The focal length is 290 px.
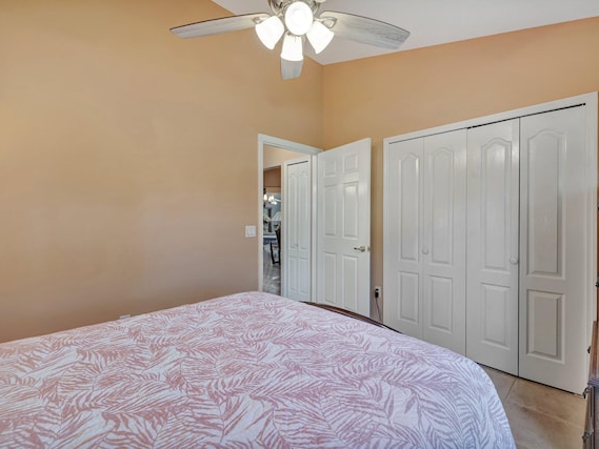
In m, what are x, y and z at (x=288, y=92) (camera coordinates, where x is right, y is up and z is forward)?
(-0.11, 1.44, 3.19)

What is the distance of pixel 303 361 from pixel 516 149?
2228mm

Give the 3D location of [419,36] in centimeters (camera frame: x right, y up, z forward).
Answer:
(104, 163, 250)

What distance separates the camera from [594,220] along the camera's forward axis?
1.85 meters

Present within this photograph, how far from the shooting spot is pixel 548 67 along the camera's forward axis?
80.6 inches

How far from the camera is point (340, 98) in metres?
3.40

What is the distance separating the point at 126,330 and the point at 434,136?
2677mm

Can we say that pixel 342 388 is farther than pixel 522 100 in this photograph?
No

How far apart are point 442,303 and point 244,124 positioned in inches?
97.2

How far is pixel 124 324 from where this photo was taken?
142 centimetres

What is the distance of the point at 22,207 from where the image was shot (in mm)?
1779

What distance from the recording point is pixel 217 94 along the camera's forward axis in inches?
103

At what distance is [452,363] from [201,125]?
2.44 m

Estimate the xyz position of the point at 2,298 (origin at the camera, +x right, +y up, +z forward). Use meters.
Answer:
(-1.70, -0.42, 1.74)

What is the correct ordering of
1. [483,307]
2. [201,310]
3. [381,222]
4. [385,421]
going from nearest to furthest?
[385,421] → [201,310] → [483,307] → [381,222]

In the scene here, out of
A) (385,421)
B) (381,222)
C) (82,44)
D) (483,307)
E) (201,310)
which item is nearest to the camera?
(385,421)

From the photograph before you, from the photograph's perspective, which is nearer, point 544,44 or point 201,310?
point 201,310

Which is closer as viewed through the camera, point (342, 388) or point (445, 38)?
point (342, 388)

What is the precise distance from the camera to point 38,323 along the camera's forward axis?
1842 millimetres

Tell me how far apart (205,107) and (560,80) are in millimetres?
2696

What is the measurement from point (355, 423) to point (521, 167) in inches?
89.1

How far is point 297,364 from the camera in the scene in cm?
100

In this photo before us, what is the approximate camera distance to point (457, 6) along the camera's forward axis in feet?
6.76
